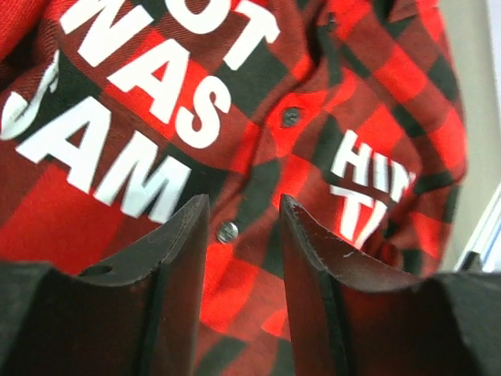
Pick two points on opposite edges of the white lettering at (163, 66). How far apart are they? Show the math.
Physical size ≈ 3.0 cm
Opposite edges: (144, 92), (180, 45)
Size in the image = √((180 − 144)² + (92 − 45)²) = 59 px
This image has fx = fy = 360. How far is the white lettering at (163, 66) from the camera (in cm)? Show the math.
Distance = focal length × physical size / size in the image = 360 × 3.0 / 59 = 18.3 cm
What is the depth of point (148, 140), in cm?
17.0
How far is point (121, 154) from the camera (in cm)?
16.2
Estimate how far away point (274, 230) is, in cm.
20.9
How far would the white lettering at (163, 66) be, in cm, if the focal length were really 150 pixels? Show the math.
Distance = focal length × physical size / size in the image = 150 × 3.0 / 59 = 7.6 cm
